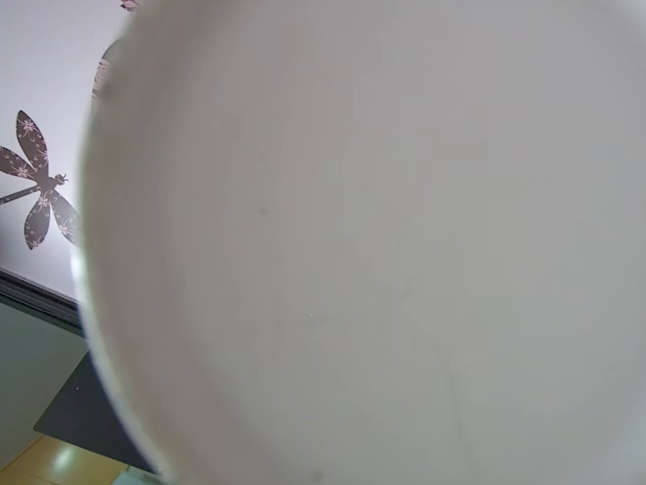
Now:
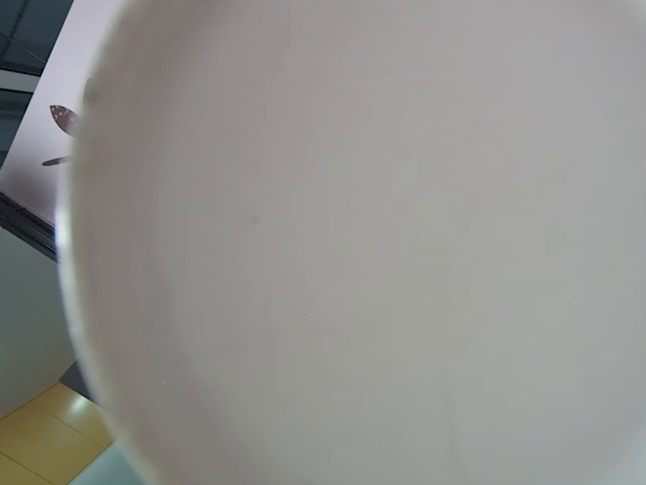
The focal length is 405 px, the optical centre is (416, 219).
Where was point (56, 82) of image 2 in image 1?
out of view
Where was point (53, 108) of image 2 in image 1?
out of view
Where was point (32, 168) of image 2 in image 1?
out of view
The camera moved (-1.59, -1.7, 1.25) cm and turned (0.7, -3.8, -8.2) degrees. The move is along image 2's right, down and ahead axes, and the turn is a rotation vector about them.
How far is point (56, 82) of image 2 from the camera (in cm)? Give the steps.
Match in image 1: out of view, so can't triangulate
Depth by eye: about 64.0 cm
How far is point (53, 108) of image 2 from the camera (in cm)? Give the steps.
Match in image 1: out of view, so can't triangulate
Depth by eye: about 64.7 cm
